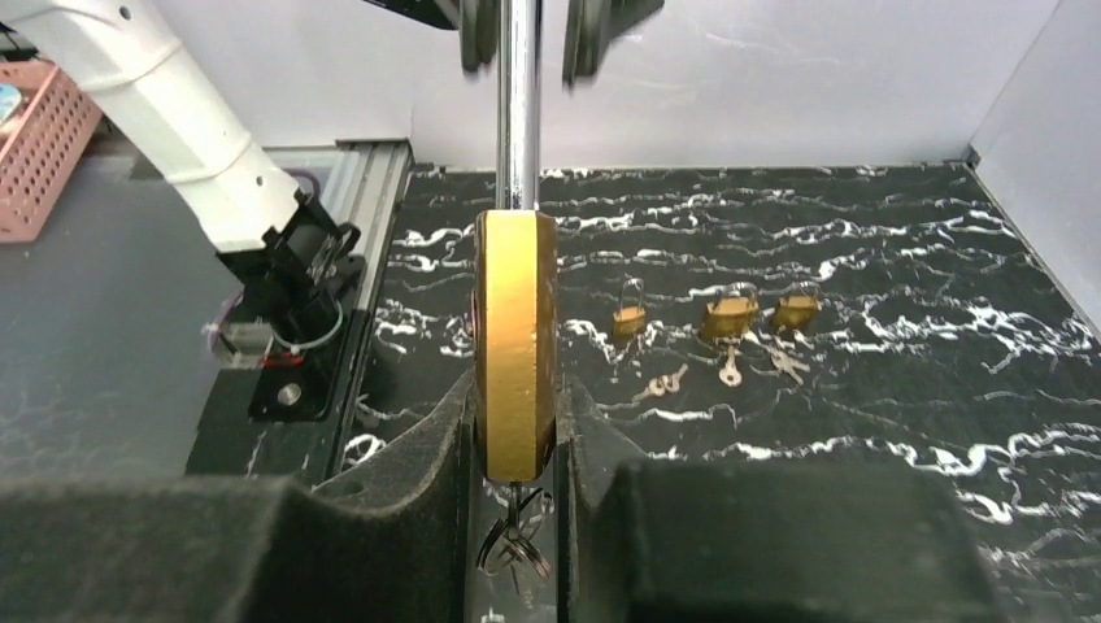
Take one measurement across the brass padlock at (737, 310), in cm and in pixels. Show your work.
Actual size ≈ 4.8 cm
Edge pixels: (707, 313), (759, 308)
Size in pixels = √((759 − 707)² + (313 − 308)²) = 52 px
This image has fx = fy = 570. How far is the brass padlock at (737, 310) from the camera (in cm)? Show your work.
Distance = focal length × actual size ÷ size in pixels = 570 × 4.8 ÷ 52 = 52.6 cm
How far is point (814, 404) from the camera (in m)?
0.495
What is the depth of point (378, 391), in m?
0.509
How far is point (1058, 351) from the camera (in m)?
0.527
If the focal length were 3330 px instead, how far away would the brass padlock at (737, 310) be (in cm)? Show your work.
Distance = focal length × actual size ÷ size in pixels = 3330 × 4.8 ÷ 52 = 307.4 cm
